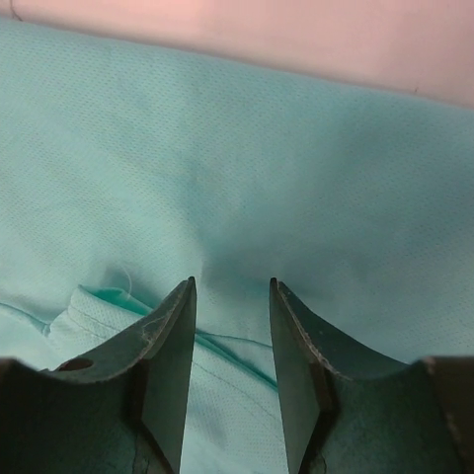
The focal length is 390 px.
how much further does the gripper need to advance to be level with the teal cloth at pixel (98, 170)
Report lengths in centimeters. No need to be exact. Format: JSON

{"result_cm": 4}

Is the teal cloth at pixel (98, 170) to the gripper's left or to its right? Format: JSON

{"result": "left"}

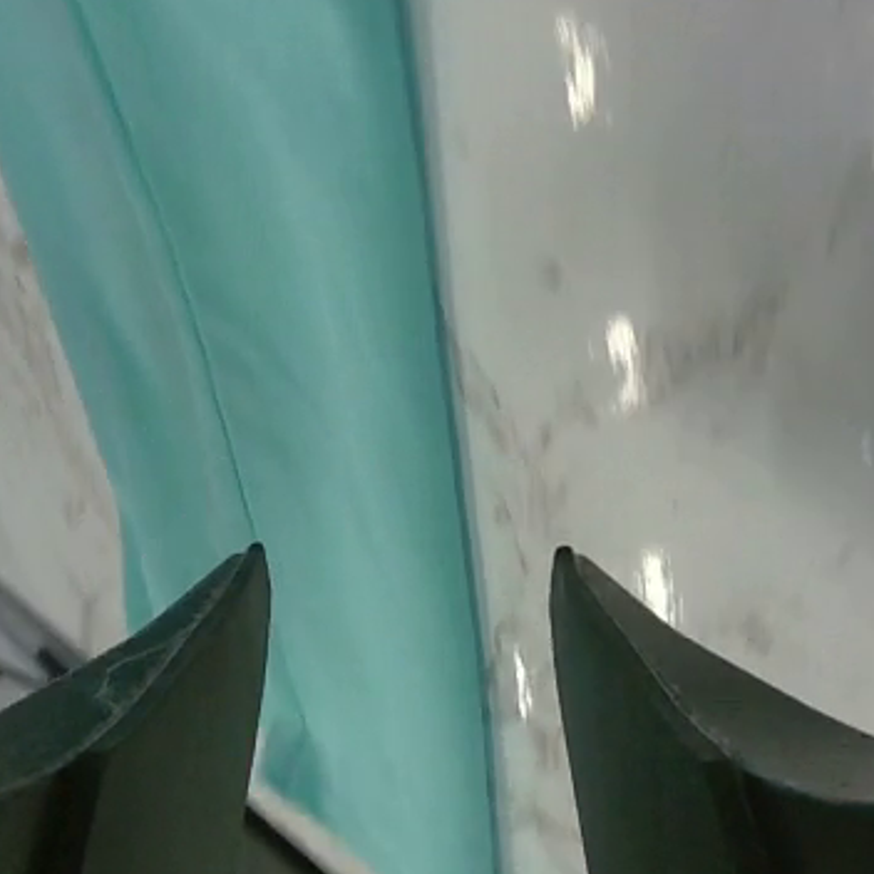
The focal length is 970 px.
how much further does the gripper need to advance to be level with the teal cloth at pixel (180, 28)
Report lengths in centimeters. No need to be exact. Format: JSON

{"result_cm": 14}

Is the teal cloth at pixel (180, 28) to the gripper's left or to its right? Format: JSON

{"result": "left"}

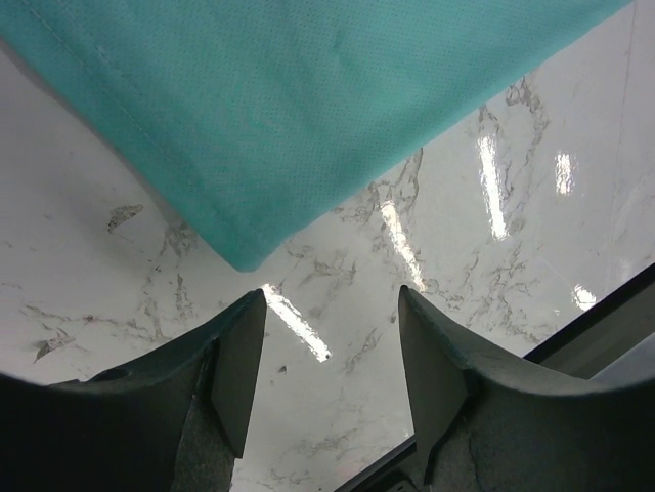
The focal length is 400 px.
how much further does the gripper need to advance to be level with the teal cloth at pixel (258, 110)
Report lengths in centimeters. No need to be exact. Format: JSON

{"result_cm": 5}

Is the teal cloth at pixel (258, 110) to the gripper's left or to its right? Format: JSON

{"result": "left"}

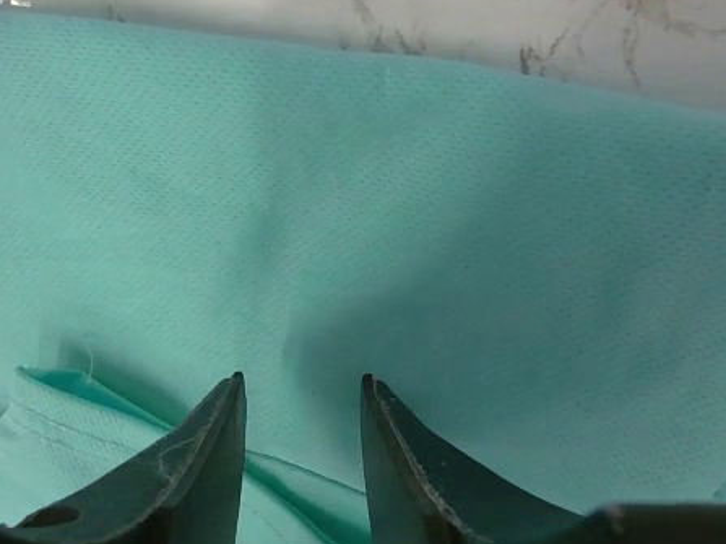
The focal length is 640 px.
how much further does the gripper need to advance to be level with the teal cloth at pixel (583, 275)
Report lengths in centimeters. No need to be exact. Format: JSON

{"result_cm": 1}

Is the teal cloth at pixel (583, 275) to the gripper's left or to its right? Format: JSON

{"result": "right"}

